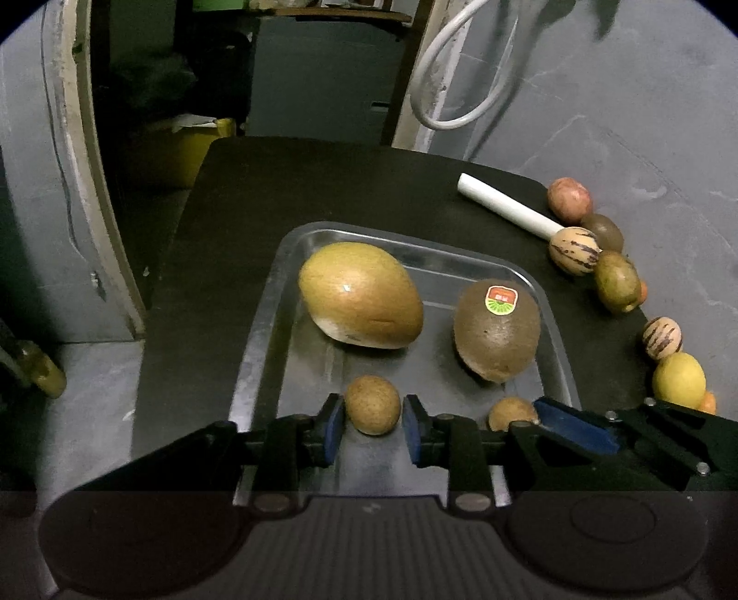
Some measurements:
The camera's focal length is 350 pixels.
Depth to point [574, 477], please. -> 6.3 cm
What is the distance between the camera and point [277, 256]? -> 21.4 cm
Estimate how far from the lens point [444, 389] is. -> 19.5 cm
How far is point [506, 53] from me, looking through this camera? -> 46.0 cm
